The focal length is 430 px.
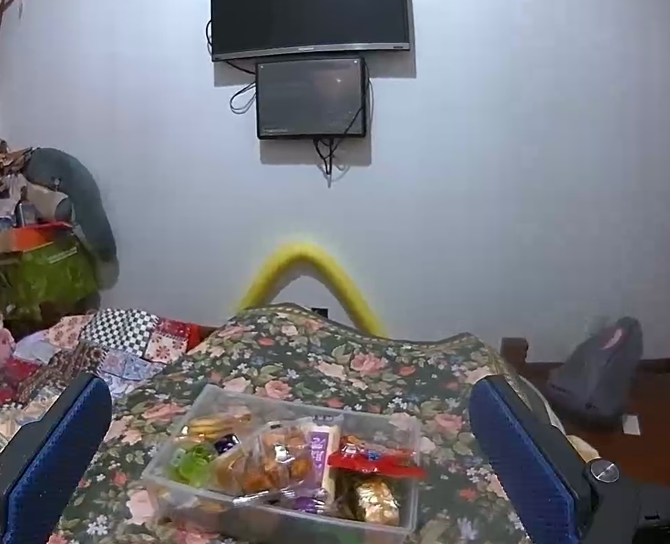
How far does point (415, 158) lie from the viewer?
1492 mm

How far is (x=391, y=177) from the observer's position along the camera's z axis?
1.525m

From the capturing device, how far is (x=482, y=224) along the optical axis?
1530mm

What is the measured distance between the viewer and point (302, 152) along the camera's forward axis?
1.538 meters

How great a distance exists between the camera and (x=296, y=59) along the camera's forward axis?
1365 millimetres

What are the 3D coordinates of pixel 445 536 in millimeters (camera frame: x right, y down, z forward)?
(121, 271, 370)

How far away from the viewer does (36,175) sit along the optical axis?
1524 mm

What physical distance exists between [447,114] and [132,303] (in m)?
1.578

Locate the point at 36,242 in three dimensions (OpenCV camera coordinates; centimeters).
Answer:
(-117.0, -11.0, 139.0)

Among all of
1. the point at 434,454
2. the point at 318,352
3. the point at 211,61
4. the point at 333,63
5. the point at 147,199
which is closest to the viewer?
the point at 434,454

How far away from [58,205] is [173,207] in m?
0.513

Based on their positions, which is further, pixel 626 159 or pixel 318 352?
pixel 626 159

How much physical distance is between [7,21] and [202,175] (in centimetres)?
152.9

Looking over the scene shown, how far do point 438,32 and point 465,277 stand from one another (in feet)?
3.016

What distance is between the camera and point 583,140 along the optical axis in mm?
1373

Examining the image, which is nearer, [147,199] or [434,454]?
[434,454]

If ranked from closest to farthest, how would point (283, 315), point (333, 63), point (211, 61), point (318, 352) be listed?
point (318, 352) → point (283, 315) → point (333, 63) → point (211, 61)

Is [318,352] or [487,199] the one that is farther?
[487,199]

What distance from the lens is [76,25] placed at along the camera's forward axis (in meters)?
1.459

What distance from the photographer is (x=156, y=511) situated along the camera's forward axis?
0.375 metres

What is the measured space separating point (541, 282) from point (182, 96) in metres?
1.601

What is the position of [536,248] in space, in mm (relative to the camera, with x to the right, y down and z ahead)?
(786, -86, 1527)

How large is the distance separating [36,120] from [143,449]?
6.314 feet
